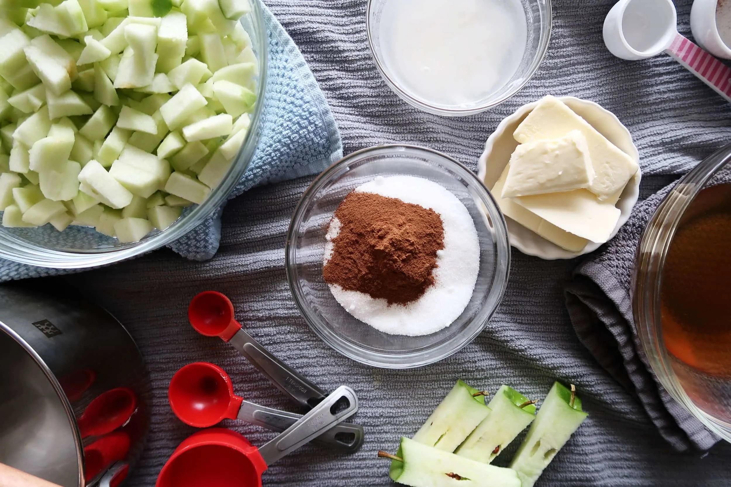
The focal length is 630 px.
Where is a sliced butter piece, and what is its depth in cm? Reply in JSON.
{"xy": [598, 145], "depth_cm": 38.0}
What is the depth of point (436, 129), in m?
0.413
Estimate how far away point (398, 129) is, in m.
0.415
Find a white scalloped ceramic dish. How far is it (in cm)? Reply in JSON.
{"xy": [506, 147], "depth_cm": 40.6}
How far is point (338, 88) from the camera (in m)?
0.413
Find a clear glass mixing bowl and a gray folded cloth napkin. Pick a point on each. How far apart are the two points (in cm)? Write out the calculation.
Clear glass mixing bowl: pixel (314, 250), depth: about 40.8 cm
Gray folded cloth napkin: pixel (620, 330), depth: about 39.9 cm
Difference across the image: about 20.2 cm
Depth difference = 40.8 - 39.9 = 0.9 cm
Total distance = sqrt(difference across the image^2 + depth difference^2) = sqrt(20.2^2 + 0.9^2) = 20.2 cm
